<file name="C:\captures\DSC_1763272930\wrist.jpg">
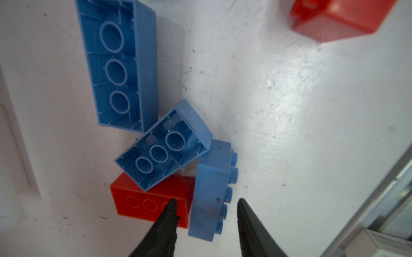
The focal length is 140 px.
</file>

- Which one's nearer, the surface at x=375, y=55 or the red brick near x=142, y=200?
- The surface at x=375, y=55 is closer to the camera.
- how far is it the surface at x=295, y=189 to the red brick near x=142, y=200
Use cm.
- I get 12.3 cm.
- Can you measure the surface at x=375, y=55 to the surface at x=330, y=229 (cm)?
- Around 12.8 cm, point to point.
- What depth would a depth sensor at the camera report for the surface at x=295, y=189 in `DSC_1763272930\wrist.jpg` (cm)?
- About 11.5 cm from the camera.
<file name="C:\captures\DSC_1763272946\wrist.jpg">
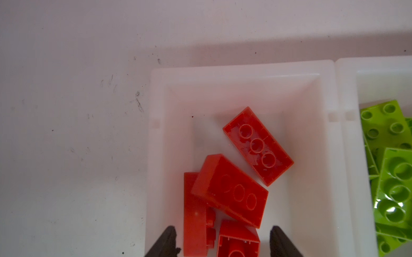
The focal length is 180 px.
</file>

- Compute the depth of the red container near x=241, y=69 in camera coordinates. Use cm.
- The depth is 11.7 cm.
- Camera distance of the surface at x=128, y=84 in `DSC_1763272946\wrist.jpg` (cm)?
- About 21.6 cm from the camera.
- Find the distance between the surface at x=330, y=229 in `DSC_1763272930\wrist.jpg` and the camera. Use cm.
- It's about 12.4 cm away.
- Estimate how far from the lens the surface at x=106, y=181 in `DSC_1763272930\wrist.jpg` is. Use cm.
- Its depth is about 14.8 cm.
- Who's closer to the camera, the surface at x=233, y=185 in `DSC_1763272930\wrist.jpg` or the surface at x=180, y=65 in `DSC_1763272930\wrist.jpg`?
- It's the surface at x=180, y=65 in `DSC_1763272930\wrist.jpg`.
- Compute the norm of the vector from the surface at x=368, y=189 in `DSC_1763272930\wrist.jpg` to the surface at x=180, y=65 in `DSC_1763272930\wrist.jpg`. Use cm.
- They're about 15.8 cm apart.
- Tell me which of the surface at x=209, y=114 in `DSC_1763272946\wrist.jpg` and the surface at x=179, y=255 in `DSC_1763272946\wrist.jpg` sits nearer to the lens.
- Going with the surface at x=179, y=255 in `DSC_1763272946\wrist.jpg`.
